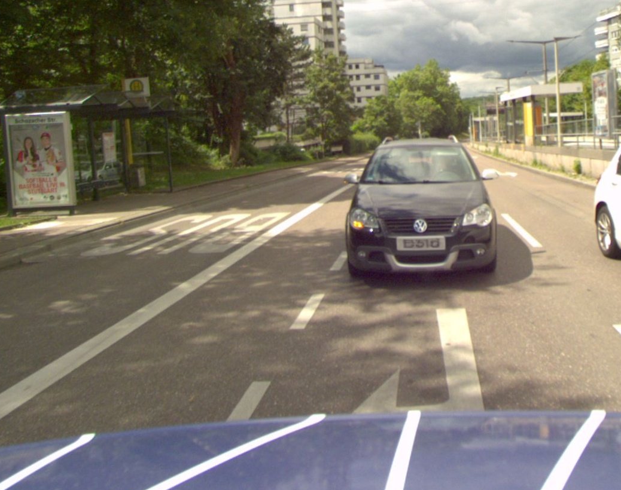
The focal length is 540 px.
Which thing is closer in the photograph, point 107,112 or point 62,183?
point 62,183

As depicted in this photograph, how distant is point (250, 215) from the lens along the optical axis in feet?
42.0

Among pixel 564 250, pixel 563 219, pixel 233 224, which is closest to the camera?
pixel 564 250

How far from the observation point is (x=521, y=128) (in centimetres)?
2693

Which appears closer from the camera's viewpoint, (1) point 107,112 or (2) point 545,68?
(1) point 107,112

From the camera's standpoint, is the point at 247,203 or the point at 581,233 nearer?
the point at 581,233

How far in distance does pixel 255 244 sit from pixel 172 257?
125cm

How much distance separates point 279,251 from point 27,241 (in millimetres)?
4545

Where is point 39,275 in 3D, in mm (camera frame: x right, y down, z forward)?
(-3495, 303, 8378)

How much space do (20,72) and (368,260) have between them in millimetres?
16842

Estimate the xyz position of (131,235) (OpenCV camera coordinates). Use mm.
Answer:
(-3189, -270, 11187)

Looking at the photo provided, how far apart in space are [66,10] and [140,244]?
39.1 feet

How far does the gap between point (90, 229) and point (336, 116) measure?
120 feet

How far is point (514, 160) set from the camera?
27576mm

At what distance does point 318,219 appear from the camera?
11545 mm

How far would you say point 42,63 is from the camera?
19273mm

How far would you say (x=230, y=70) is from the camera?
29441 millimetres

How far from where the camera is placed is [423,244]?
530cm

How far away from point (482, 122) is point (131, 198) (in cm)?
4433

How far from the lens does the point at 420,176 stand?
8147 millimetres

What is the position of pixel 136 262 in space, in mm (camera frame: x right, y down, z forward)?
(-2377, 173, 8666)

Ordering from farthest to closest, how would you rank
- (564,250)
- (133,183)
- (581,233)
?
(133,183) → (581,233) → (564,250)

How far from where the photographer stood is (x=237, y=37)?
30.0 m
